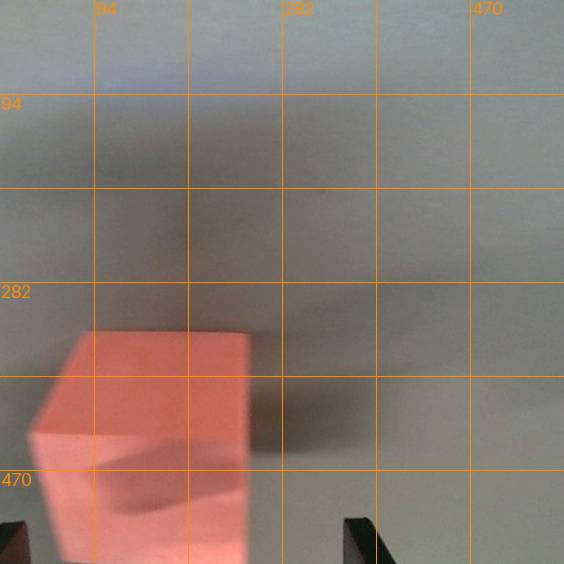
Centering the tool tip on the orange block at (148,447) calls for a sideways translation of 1.1 cm left.
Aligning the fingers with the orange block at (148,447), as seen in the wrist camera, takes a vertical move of 2.7 cm up.
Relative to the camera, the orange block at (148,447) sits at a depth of 15.6 cm.
